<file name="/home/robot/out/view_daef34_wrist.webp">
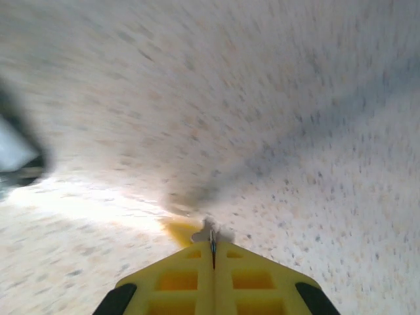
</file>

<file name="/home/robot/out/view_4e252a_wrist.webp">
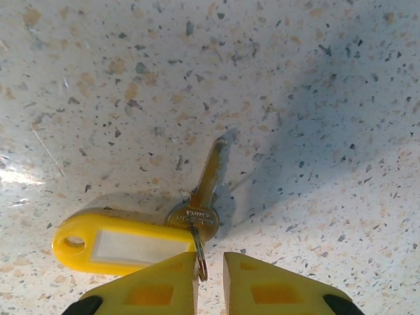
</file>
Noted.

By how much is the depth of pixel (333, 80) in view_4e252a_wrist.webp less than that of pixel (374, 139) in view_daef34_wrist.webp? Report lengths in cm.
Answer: 6.4 cm
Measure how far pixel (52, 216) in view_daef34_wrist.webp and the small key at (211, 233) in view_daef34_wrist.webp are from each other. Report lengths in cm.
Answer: 8.7 cm
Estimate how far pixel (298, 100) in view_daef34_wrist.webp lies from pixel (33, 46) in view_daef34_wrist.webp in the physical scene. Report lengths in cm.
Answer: 13.2 cm
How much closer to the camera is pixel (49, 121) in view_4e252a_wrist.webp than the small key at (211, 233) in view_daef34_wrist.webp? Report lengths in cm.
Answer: 7.8 cm
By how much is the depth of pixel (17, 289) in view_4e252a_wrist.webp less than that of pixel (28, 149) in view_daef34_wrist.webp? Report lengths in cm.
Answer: 3.8 cm
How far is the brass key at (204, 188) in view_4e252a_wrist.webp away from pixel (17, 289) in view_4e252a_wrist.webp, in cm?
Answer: 6.8 cm
